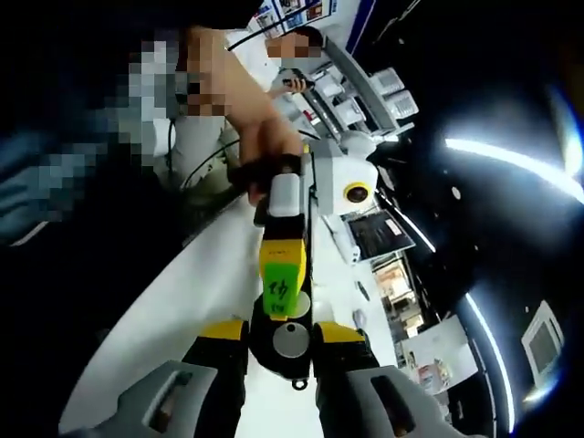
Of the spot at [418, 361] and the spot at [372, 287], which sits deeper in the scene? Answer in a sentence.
Between the spot at [418, 361] and the spot at [372, 287], the more distant from the lens is the spot at [418, 361].
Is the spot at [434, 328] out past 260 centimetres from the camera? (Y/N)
Y.
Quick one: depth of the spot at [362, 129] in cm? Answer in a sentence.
In this image, the depth of the spot at [362, 129] is roughly 267 centimetres.
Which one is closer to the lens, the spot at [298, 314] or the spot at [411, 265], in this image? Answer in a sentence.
Of the two, the spot at [298, 314] and the spot at [411, 265], the one nearest the camera is the spot at [298, 314].
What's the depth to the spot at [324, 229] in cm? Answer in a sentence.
The camera's distance to the spot at [324, 229] comes out to 56 centimetres.
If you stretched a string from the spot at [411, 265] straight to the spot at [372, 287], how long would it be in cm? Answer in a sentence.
distance from the spot at [411, 265] to the spot at [372, 287] is roughly 544 centimetres
